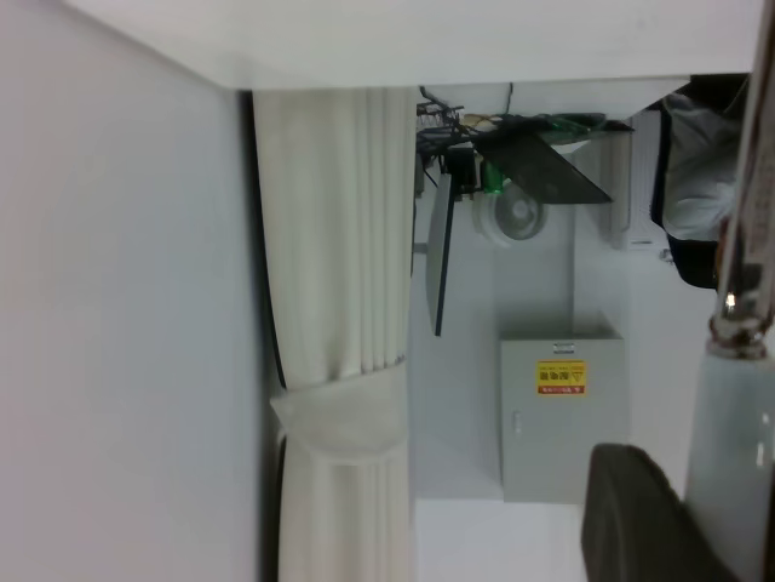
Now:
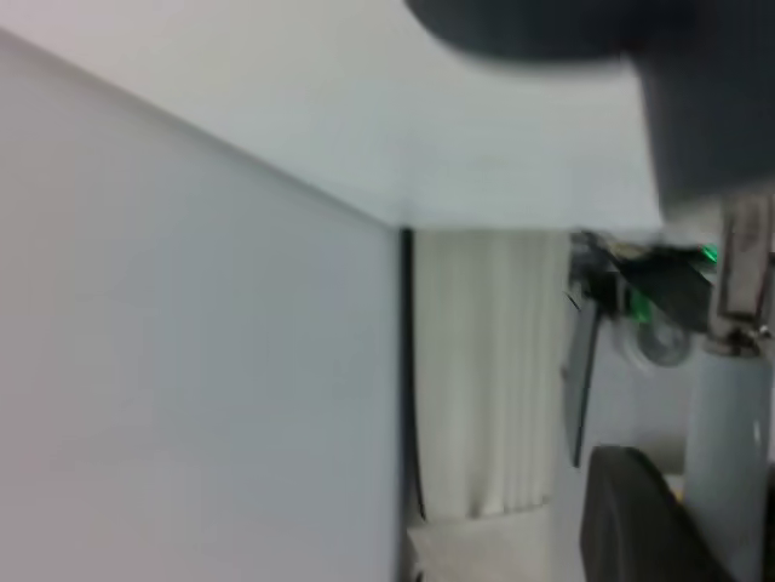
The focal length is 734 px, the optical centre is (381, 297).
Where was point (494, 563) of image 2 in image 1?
[355, 421]
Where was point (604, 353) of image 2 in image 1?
[464, 229]
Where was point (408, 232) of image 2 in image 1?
[247, 94]
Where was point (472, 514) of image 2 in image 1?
[332, 378]
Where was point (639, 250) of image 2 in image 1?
[490, 121]
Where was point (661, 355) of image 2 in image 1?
[517, 229]
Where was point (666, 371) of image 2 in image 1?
[521, 244]
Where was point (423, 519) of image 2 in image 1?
[283, 388]
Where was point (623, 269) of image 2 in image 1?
[475, 143]
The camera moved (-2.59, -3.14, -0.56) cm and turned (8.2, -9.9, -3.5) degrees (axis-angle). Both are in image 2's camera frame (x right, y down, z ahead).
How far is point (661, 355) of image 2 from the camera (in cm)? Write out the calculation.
In image 1: (517, 229)
Lens distortion: small
With the camera's turn undone = (517, 229) rotated by (-8.2, 9.9, 3.5) degrees = (654, 347)
Parallax in y = 347 − 355 = -8 px, too small to triangulate
Depth by eye ≈ 301.1 cm
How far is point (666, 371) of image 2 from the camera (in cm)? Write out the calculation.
In image 1: (521, 244)
Lens distortion: small
With the camera's turn undone = (521, 244) rotated by (-8.2, 9.9, 3.5) degrees = (659, 363)
Parallax in y = 363 − 371 = -8 px, too small to triangulate
Depth by eye ≈ 333.8 cm
